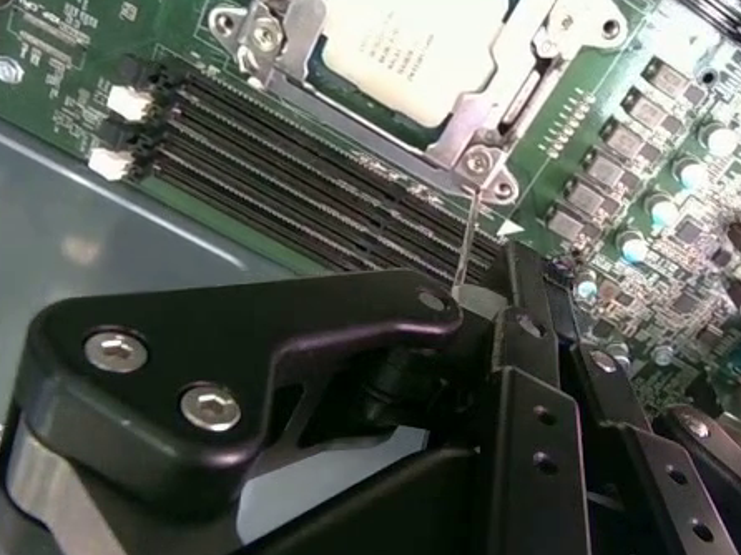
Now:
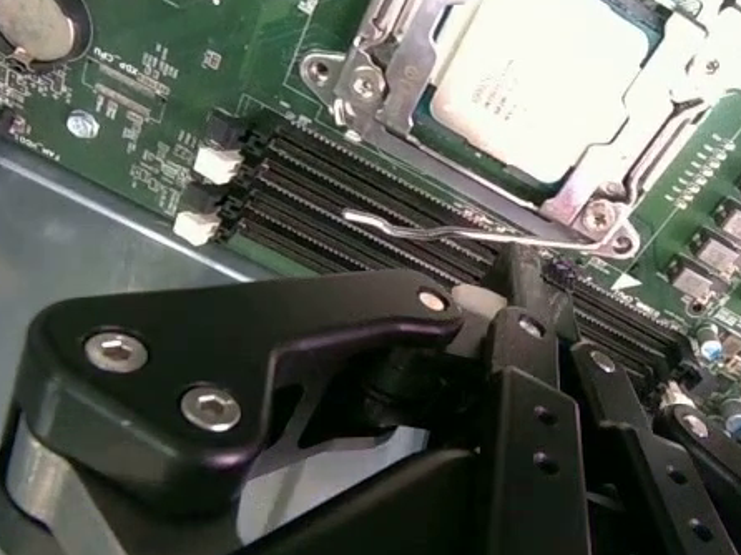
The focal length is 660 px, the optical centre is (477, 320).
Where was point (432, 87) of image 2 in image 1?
[324, 37]
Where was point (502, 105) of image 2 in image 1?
[386, 54]
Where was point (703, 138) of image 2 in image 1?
[567, 91]
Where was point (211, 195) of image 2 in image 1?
[123, 130]
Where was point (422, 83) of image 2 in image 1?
[315, 33]
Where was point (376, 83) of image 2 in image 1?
[274, 34]
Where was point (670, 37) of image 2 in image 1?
out of view
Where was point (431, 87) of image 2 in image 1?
[323, 37]
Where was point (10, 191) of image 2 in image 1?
out of view
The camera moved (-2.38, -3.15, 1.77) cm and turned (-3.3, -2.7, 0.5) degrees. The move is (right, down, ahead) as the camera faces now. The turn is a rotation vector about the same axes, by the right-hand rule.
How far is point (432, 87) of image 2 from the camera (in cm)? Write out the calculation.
Match in image 1: (324, 37)
Lens distortion: small
Without the rotation = (324, 37) rotated by (3.3, 2.7, -0.5) degrees = (350, -5)
Shift in y = -5 - 87 = -92 px
Pixels from centre = -5 - 320 = -325 px
Depth = (focal length × move down - pixels from centre × move ahead) / shift = (660 × (-3.15) - (-325) × 1.77) / (-92) = (-2079 - (-575.25)) / (-92) = -1503.75 / (-92) = 16.3 cm
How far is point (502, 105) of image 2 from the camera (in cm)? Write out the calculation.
Match in image 1: (386, 54)
Lens distortion: small
Without the rotation = (386, 54) rotated by (3.3, 2.7, -0.5) degrees = (413, 11)
Shift in y = 11 - 105 = -94 px
Pixels from centre = 11 - 320 = -309 px
Depth = (focal length × move down - pixels from centre × move ahead) / shift = (660 × (-3.15) - (-309) × 1.77) / (-94) = (-2079 - (-546.93)) / (-94) = -1532.07 / (-94) = 16.3 cm
